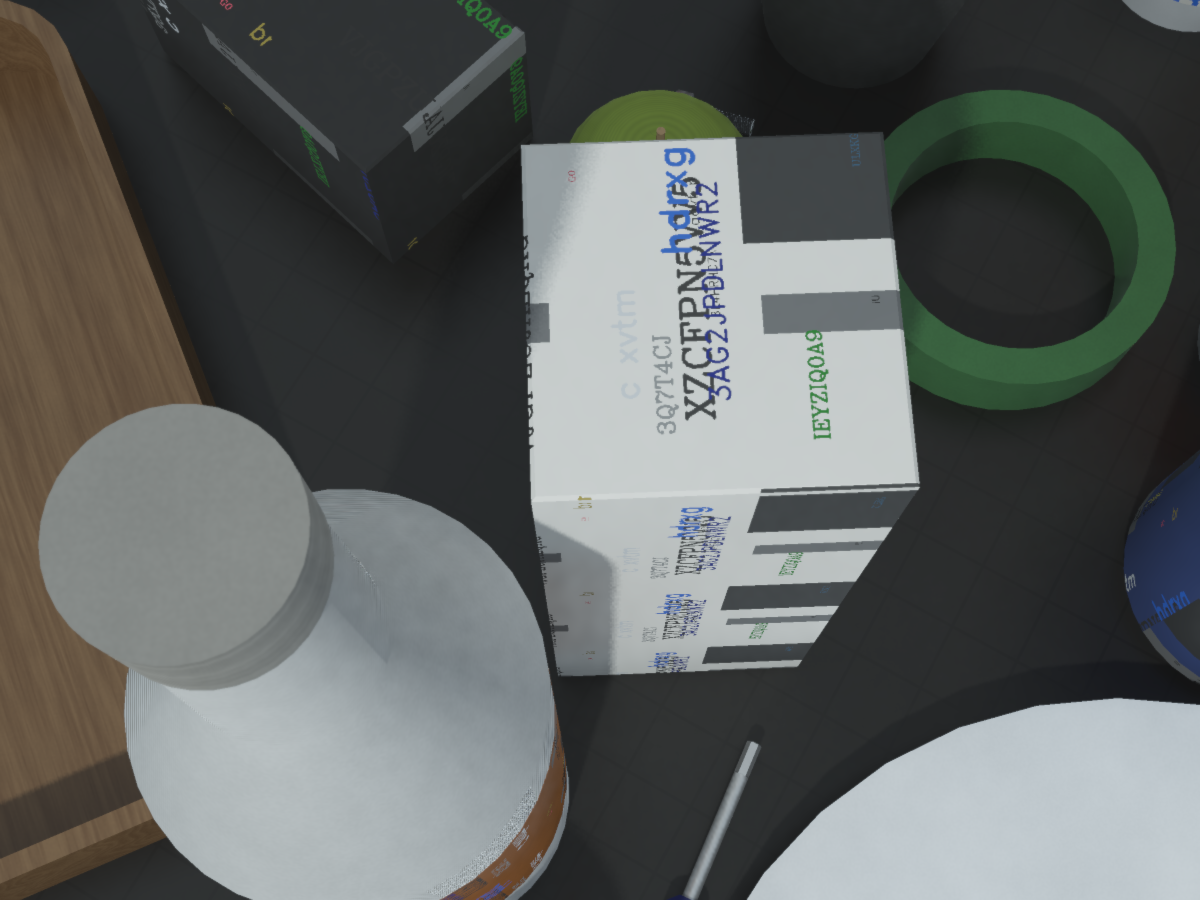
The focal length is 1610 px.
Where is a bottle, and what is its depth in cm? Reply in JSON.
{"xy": [308, 668], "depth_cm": 20.3}
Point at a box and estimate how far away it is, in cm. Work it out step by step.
Pixel: (710, 393)
Endpoints: (529, 411), (910, 397)
Apparent size = √((910 - 529)² + (411 - 397)²) = 381 px
Physical size ≈ 7.0 cm
Depth = focal length × physical size / apparent size = 1610 × 7.0 / 381 = 29.6 cm
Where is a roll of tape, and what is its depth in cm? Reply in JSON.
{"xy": [1098, 182], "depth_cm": 50.8}
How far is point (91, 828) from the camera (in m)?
0.427
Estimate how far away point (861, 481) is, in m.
0.292
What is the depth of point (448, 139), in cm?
48.0
